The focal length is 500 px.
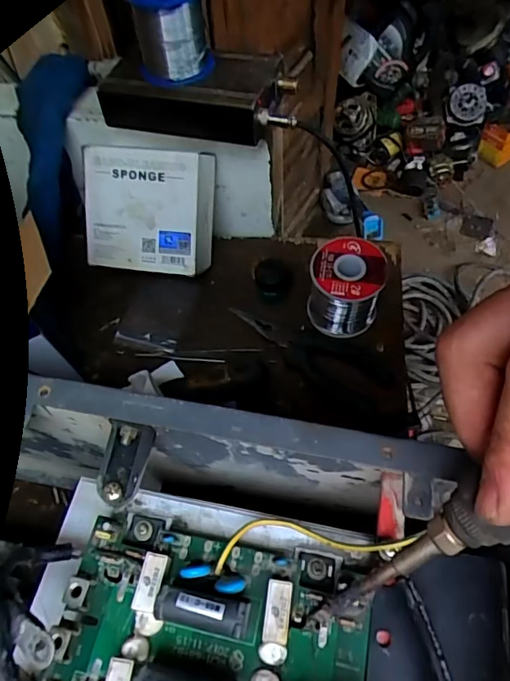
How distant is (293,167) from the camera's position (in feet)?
3.275

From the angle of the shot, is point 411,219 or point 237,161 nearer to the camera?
point 237,161

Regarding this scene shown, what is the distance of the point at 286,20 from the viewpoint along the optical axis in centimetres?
64.8

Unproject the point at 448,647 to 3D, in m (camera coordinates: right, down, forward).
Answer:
(0.075, 0.120, 0.196)

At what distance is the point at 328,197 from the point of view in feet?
3.650

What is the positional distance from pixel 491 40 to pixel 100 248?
929 mm

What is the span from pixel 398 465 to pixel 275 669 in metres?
0.091

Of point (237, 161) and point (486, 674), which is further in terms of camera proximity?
point (237, 161)

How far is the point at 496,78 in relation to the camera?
0.984 m

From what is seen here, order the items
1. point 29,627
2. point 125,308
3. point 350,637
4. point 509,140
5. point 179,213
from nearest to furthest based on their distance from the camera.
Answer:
point 29,627 → point 350,637 → point 179,213 → point 125,308 → point 509,140

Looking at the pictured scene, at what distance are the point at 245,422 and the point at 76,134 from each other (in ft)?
1.093

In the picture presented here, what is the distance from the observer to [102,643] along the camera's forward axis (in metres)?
0.201

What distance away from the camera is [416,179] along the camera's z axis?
3.694 ft

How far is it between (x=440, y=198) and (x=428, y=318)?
11.19 inches

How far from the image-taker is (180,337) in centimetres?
43.9

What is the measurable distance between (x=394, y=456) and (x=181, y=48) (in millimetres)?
312

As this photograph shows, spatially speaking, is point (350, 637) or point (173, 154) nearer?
point (350, 637)

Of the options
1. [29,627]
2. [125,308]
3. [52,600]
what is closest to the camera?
[29,627]

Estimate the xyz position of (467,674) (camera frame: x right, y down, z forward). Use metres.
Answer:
(0.081, 0.127, 0.191)

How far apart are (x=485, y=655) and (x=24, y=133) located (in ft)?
1.533

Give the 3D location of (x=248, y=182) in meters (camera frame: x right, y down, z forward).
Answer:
(-0.006, -0.142, 0.453)

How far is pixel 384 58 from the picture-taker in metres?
0.898

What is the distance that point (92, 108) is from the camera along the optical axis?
0.410 m
